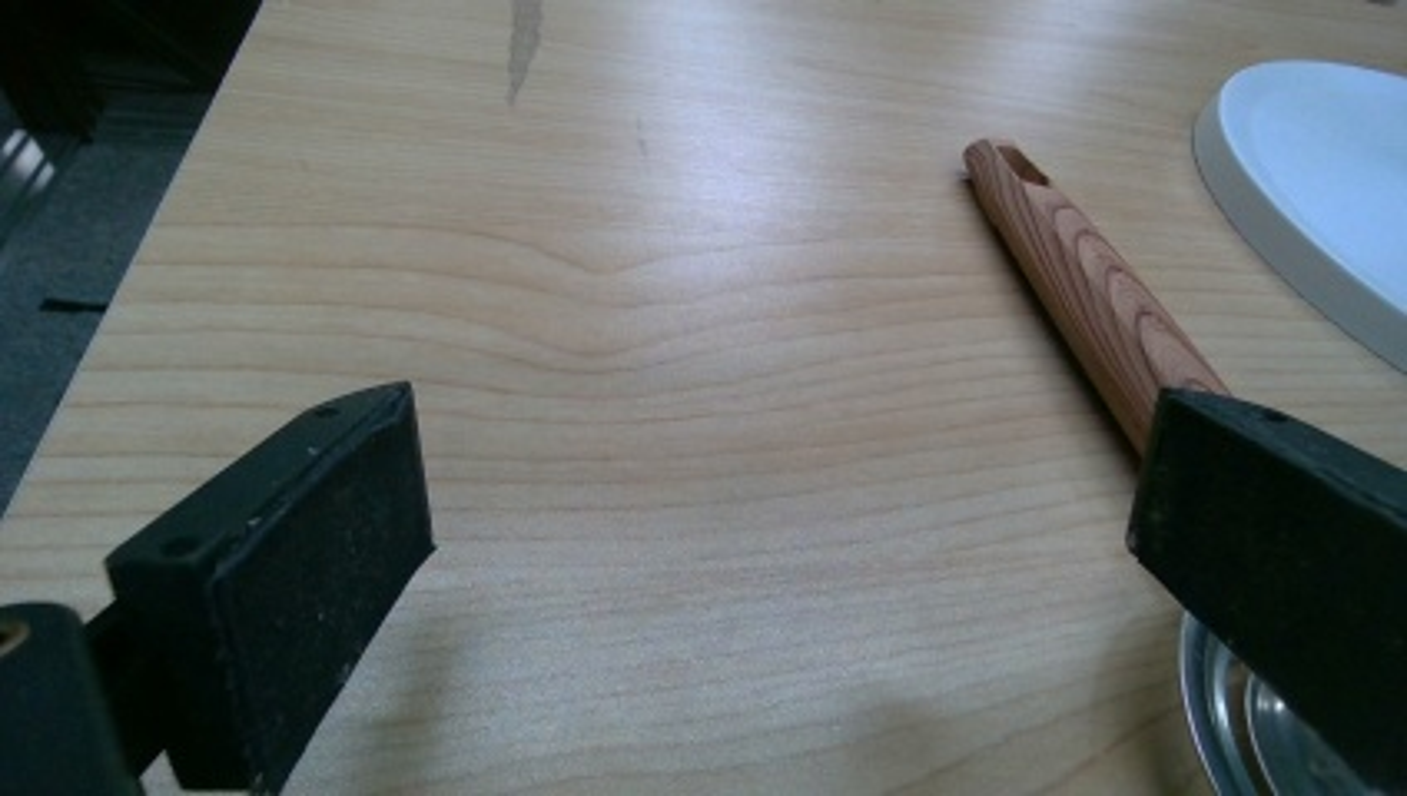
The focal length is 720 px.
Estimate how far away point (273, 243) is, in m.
0.15
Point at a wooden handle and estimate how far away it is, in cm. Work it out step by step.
Position in the image: (1136, 353)
Edges: (1045, 306), (1119, 255)
Size in the image = sqrt((1119 - 1045)**2 + (306 - 255)**2) = 90 px
True size ~ 2.0 cm
Distance from the camera = focal length * true size / size in the image = 720 * 2.0 / 90 = 16.0 cm
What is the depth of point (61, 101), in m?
1.02
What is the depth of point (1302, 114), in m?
0.26
